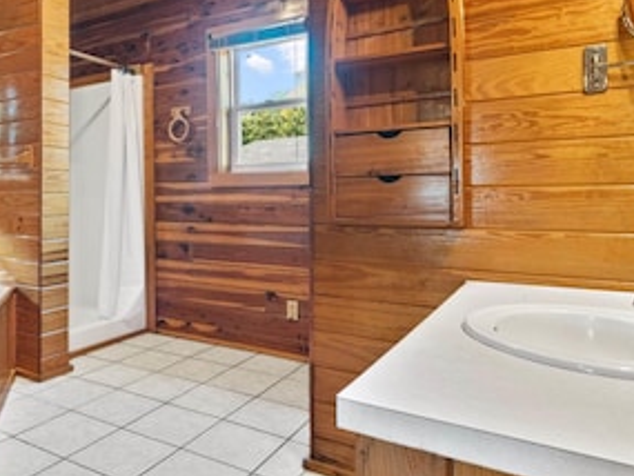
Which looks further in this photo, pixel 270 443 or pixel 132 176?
pixel 132 176

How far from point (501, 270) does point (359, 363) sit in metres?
0.55

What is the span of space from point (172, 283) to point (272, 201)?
3.13 feet

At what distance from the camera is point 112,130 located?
3.22 meters

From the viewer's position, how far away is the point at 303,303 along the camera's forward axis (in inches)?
126

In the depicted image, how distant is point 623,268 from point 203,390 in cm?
185

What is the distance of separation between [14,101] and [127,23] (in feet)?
4.30

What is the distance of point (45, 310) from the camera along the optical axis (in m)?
2.56

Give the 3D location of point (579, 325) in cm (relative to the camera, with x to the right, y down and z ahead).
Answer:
(55, 19, 136)

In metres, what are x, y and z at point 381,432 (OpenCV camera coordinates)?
(0.07, 0.25, 0.74)

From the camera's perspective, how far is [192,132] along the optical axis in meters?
3.36

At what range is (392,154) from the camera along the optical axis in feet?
5.90

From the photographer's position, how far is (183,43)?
334cm

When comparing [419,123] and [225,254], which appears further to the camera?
[225,254]

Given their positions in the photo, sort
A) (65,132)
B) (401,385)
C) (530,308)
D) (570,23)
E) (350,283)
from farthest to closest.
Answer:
1. (65,132)
2. (350,283)
3. (570,23)
4. (530,308)
5. (401,385)

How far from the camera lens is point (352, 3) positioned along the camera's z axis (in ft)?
6.00

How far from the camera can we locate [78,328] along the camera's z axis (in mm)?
3077

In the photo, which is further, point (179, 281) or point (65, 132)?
point (179, 281)

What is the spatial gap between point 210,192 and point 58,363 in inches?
54.9

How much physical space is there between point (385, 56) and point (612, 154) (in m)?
0.68

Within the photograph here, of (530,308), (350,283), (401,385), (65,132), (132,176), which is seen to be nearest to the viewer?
(401,385)

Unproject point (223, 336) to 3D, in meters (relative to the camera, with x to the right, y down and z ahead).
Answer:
(-0.64, 0.64, 3.40)

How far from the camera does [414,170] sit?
1767 mm
